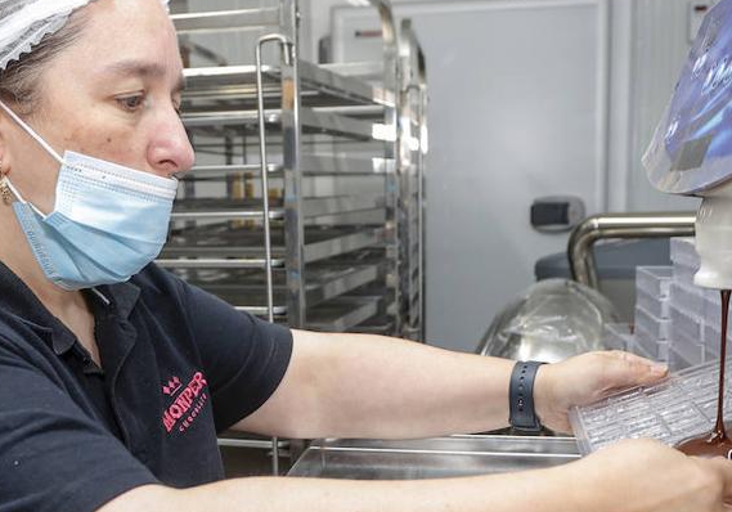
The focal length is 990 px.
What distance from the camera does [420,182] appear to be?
4.11 m

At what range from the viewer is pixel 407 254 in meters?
3.80

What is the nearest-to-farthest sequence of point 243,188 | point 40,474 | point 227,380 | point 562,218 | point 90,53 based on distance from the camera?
point 40,474 → point 90,53 → point 227,380 → point 243,188 → point 562,218

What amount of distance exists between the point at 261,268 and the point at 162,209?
1.77 meters

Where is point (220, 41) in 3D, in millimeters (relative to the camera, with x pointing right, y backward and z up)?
(-753, -5147, 1088)

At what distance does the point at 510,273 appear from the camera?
4.94 meters

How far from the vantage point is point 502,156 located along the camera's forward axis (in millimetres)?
4884

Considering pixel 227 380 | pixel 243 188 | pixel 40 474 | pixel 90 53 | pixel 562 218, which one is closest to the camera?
pixel 40 474

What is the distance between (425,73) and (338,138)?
1.14 metres

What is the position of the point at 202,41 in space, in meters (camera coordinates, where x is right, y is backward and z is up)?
(-0.88, -5.35, 1.13)

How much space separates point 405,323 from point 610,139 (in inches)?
62.4

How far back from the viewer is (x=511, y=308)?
2.01 meters

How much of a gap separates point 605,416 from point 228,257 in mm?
1687

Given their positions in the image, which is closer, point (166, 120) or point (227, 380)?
point (166, 120)

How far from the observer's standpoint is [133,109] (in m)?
1.03

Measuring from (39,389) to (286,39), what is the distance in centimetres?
167

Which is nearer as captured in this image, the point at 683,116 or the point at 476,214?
the point at 683,116

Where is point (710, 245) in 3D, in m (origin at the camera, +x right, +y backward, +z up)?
(0.24, -0.74, 0.01)

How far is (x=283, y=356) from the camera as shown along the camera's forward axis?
1.36 metres

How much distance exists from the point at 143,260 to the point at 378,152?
115 inches

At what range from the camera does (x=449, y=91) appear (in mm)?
4916

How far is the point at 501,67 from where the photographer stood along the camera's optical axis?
16.0 feet
